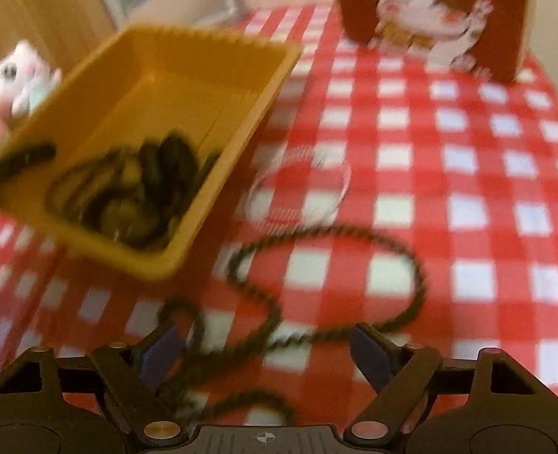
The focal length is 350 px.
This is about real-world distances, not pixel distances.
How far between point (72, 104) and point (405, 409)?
376 millimetres

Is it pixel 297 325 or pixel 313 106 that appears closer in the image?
pixel 297 325

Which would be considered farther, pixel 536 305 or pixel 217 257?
pixel 217 257

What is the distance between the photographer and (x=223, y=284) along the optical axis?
237 mm

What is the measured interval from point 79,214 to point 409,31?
0.393 metres

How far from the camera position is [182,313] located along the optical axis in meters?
0.228

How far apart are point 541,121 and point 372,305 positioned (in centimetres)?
26.0

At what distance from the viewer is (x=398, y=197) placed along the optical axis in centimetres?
25.0

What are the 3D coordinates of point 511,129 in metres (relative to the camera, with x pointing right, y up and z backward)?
(0.216, 0.093, -0.267)

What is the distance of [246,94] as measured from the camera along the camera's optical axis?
1.199 feet

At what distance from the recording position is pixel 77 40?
1.924 feet

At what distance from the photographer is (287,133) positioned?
0.324 meters

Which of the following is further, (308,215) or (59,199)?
(59,199)

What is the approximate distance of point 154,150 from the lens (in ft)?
0.943

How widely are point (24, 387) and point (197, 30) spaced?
1.233 ft

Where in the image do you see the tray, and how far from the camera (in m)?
[219, 49], 0.342 m

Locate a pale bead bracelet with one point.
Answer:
(299, 186)

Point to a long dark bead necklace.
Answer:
(336, 233)

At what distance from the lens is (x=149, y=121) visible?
353mm

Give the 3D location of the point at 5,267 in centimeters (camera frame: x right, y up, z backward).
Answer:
(-30.5, -4.1, -30.6)
